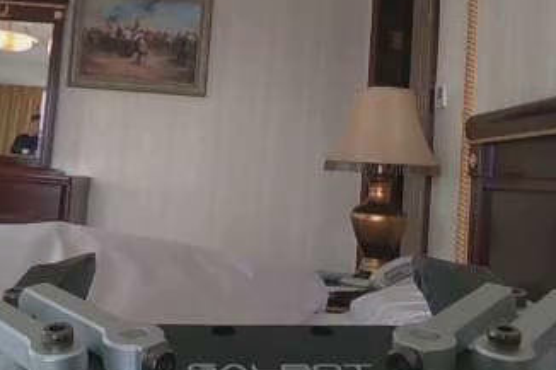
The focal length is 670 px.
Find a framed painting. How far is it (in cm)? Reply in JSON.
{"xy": [139, 40], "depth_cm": 378.7}
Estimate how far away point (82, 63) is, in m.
3.769
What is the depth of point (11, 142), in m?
3.709
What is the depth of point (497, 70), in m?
2.043
